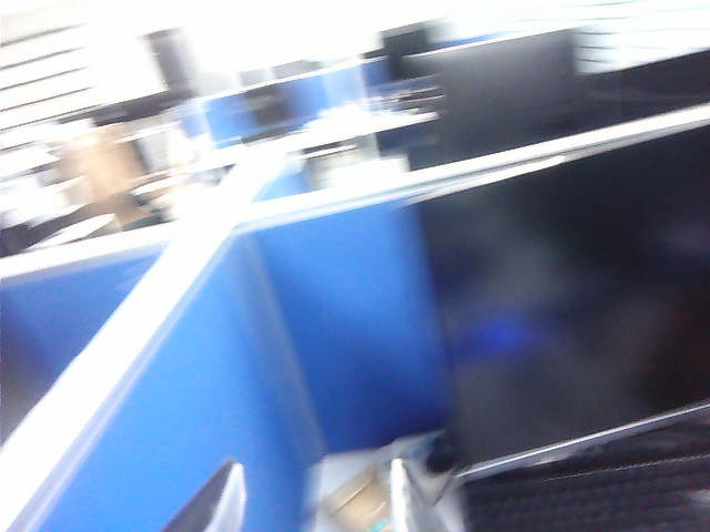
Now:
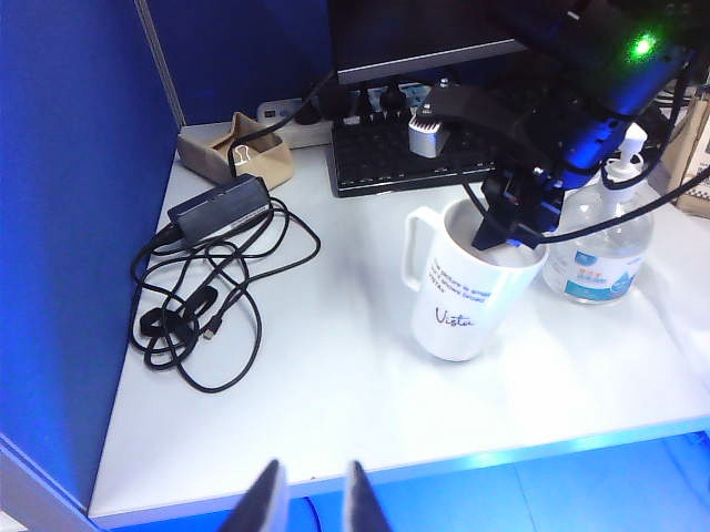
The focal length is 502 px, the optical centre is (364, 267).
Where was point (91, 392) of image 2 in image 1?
out of view
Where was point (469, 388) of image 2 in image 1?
out of view
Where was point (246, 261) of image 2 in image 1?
out of view
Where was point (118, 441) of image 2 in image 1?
out of view
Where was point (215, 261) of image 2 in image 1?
out of view
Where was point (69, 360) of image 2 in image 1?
out of view
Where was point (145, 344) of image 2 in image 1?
out of view
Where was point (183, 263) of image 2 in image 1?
out of view
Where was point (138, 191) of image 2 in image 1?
out of view
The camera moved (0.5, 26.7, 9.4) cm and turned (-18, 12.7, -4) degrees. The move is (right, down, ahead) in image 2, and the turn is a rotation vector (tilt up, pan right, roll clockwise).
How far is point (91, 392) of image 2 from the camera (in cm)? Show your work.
In image 1: out of view, so can't triangulate
Depth by eye ≈ 41.7 cm
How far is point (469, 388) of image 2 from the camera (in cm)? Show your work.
In image 1: out of view, so can't triangulate
Depth by eye ≈ 43.9 cm
